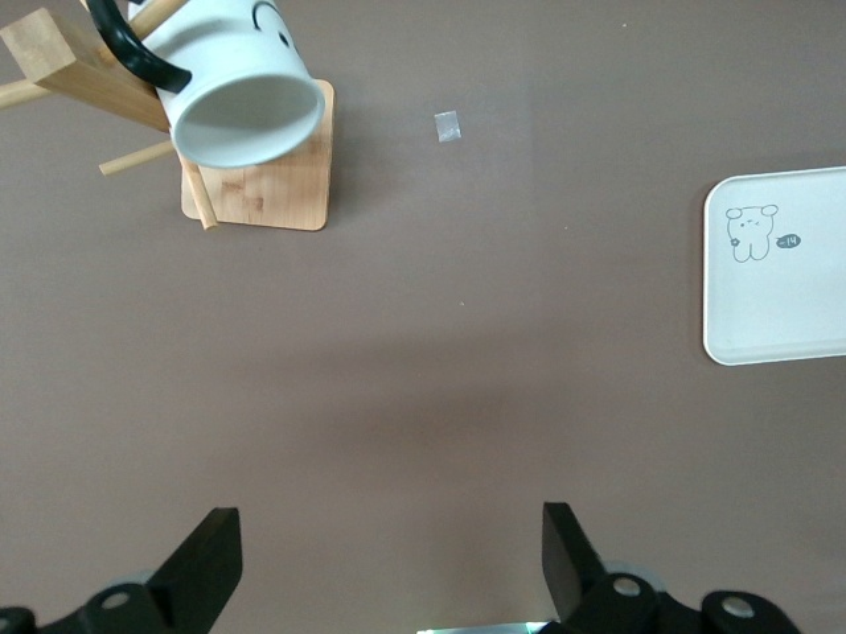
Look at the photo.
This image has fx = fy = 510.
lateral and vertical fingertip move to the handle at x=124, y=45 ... 0.131 m left / 0.185 m up
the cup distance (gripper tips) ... 0.242 m
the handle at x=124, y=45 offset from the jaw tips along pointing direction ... 0.089 m
